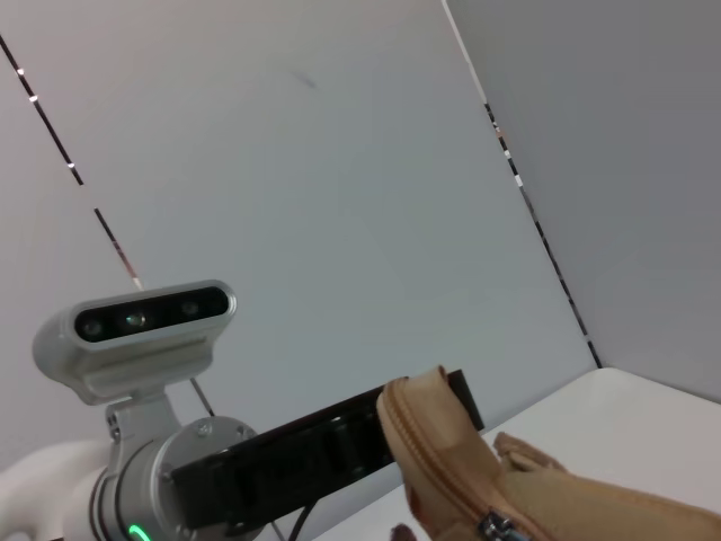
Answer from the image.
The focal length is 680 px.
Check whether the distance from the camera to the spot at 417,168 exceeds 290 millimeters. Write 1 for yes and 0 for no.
1
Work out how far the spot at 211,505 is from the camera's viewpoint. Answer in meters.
0.232 meters, roughly.
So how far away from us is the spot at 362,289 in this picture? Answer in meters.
0.717 meters.
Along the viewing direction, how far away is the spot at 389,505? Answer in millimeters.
Roughly 694 millimeters.
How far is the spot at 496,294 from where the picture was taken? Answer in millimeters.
749 millimeters from the camera.
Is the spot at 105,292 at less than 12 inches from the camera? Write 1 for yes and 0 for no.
0
